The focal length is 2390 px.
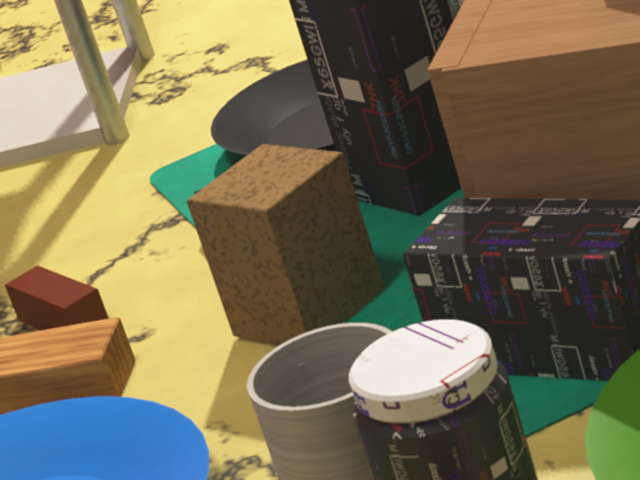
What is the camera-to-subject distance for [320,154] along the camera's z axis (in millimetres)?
1402

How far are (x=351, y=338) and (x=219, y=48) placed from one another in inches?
27.61

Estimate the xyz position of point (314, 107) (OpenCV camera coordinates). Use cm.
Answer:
(-0.4, -9.5, 170.8)

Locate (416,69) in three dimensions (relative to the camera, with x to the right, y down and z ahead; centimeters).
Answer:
(6.0, -10.6, 148.9)

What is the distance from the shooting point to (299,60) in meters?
1.812

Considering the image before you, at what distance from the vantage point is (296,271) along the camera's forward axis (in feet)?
4.522

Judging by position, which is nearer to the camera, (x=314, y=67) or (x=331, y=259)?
(x=331, y=259)

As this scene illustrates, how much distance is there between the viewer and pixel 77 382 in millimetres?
1405

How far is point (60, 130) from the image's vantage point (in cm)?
179.1

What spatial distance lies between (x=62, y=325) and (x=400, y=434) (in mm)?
462

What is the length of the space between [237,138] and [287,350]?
1.547 ft

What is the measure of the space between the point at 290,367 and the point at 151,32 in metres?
0.786

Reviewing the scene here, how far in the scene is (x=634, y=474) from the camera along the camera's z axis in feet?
3.810

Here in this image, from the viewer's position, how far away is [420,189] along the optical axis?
1.508 metres

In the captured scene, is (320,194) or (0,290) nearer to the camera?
(320,194)

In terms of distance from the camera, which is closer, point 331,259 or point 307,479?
point 307,479

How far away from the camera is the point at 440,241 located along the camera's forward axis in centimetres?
130.0
